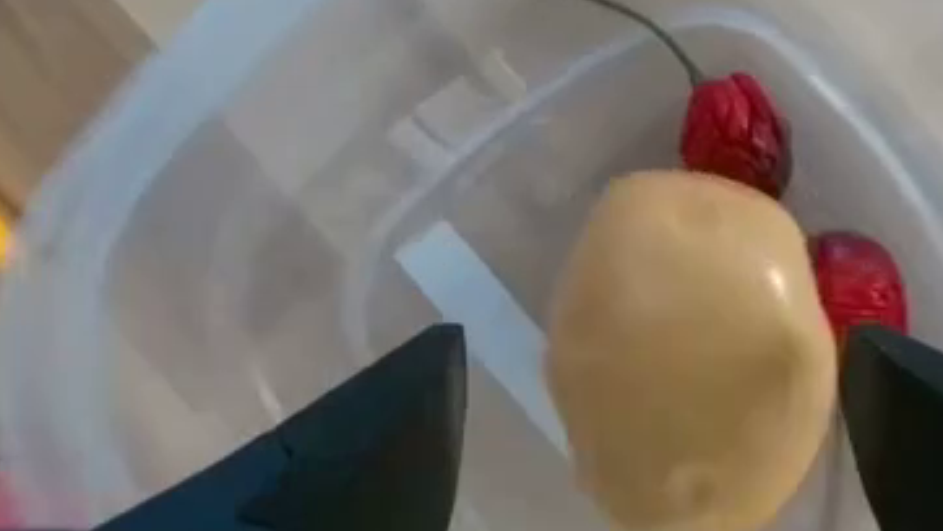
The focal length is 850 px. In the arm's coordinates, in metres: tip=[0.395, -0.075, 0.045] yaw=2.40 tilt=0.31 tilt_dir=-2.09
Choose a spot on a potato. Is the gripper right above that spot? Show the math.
Potato: pixel (691, 355)
Where the gripper would land: (659, 359)
Gap right in the image: about 0.004 m
Gap up in the image: about 0.001 m
Image right, in the arm's axes = (cos(yaw), sin(yaw)) = (cos(2.40), sin(2.40)) = (-0.737, 0.675)
Image up, in the arm's axes = (-sin(yaw), cos(yaw)) = (-0.675, -0.737)
Move = gap right * image right + gap up * image up = 0.004 * (-0.737, 0.675) + 0.001 * (-0.675, -0.737) = (-0.004, 0.002) m
Goal = tip + move = (0.395, -0.075) + (-0.004, 0.002) = (0.391, -0.073) m
Length of the move = sqrt((-0.004)^2 + 0.002^2) = 0.004 m
Lined up (within 0.02 m)? 0.004 < 0.02, so yes
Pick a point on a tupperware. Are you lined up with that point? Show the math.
Tupperware: pixel (204, 134)
Where the gripper would land: (659, 359)
Gap right in the image: about -0.085 m
Gap up in the image: about 0.031 m
Image right, in the arm's axes = (cos(yaw), sin(yaw)) = (cos(2.40), sin(2.40)) = (-0.737, 0.675)
Image up, in the arm's axes = (-sin(yaw), cos(yaw)) = (-0.675, -0.737)
Move = gap right * image right + gap up * image up = -0.085 * (-0.737, 0.675) + 0.031 * (-0.675, -0.737) = (0.042, -0.080) m
Goal = tip + move = (0.395, -0.075) + (0.042, -0.080) = (0.437, -0.155) m
Length of the move = sqrt(0.042^2 + (-0.080)^2) = 0.090 m
Lined up (within 0.02 m)? 0.090 >= 0.02, so no
